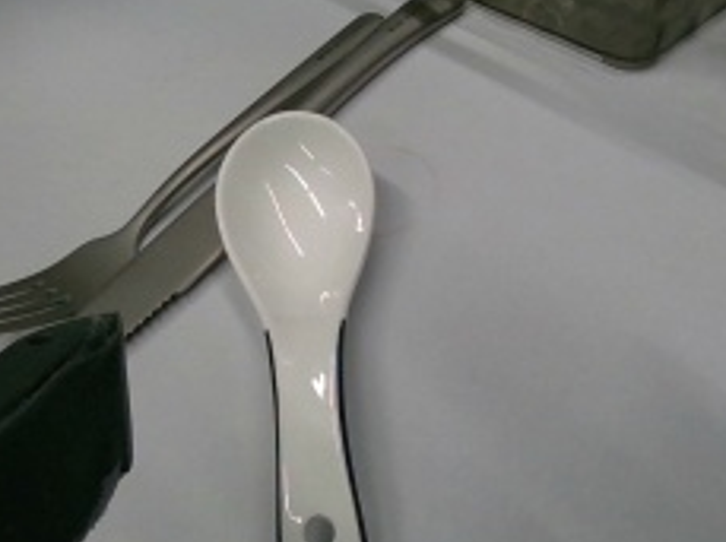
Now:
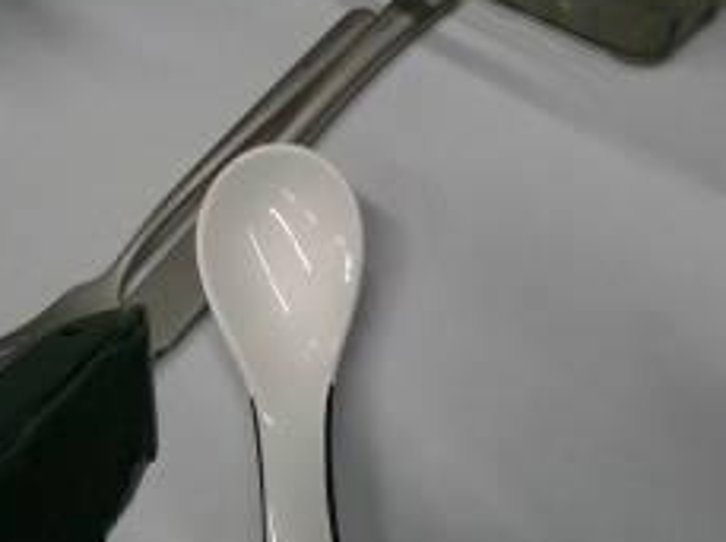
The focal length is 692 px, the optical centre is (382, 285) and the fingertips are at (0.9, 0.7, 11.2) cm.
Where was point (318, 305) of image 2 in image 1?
[332, 251]
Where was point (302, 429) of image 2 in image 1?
[314, 366]
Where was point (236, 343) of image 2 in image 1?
[251, 284]
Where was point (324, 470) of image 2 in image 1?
[336, 401]
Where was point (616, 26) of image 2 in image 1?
[607, 35]
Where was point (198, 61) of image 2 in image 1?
[215, 51]
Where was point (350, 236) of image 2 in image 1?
[363, 193]
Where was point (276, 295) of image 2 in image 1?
[292, 241]
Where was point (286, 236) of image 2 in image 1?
[302, 188]
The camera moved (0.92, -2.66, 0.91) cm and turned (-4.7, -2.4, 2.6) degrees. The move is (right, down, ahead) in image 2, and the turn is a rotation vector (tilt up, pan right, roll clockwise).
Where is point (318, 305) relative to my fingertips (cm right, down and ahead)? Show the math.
In image 1: (332, 251)
Lens distortion: small
Without the rotation = (332, 251) rotated by (4.7, 2.4, -2.6) degrees = (358, 196)
Disparity in y = 196 - 305 = -109 px
Pixels from centre = 196 - 285 = -89 px
Depth = (focal length * move down - pixels from centre * move ahead) / disparity = (692 * (-2.66) - (-89) * 0.91) / (-109) = (-1840.72 - (-80.99)) / (-109) = -1759.73 / (-109) = 16.1 cm
Right of the camera = (x - centre x) * depth / focal length = (318 - 382) * 16.1 / 692 = -1.5 cm
Down from the camera = (y - centre y) * depth / focal length = (305 - 285) * 16.1 / 692 = 0.5 cm
Offset = (right, down, depth) - fingertips = (-1.5, 0.5, 16.1) - (0.9, 0.7, 11.2) = (-2.4, -0.2, 4.9) cm
Would closing now pinch that exact spot? no
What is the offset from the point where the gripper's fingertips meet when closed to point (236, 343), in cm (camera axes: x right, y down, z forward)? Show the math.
In image 1: (251, 284)
Lens distortion: small
Without the rotation = (251, 284) rotated by (4.7, 2.4, -2.6) degrees = (279, 233)
Disparity in y = 233 - 343 = -110 px
Pixels from centre = 233 - 285 = -52 px
Depth = (focal length * move down - pixels from centre * move ahead) / disparity = (692 * (-2.66) - (-52) * 0.91) / (-110) = (-1840.72 - (-47.32)) / (-110) = -1793.4 / (-110) = 16.3 cm
Right of the camera = (x - centre x) * depth / focal length = (236 - 382) * 16.3 / 692 = -3.4 cm
Down from the camera = (y - centre y) * depth / focal length = (343 - 285) * 16.3 / 692 = 1.4 cm
Offset = (right, down, depth) - fingertips = (-3.4, 1.4, 16.3) - (0.9, 0.7, 11.2) = (-4.3, 0.7, 5.1) cm
Would closing now pinch that exact spot? no
